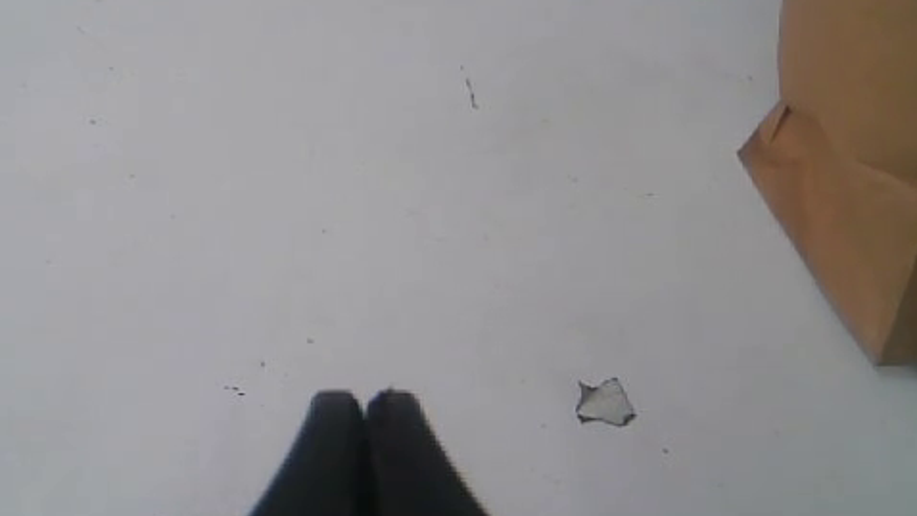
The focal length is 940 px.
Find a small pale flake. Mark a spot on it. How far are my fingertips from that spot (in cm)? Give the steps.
Where the fingertips would meet: pixel (362, 460), depth ≈ 12.0 cm
Small pale flake: pixel (607, 401), depth ≈ 35.1 cm
Ahead = object depth - fingertip depth = 35.1 - 12.0 = 23.1 cm
Right of the fingertips ≈ 9.4 cm
Down from the fingertips ≈ 4.0 cm
Total distance = sqrt(ahead^2 + right^2 + down^2) = sqrt(23.1^2 + 9.4^2 + 4.0^2) = 25.3 cm
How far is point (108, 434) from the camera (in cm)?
35.2
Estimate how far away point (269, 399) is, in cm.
36.0
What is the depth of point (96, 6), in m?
0.604
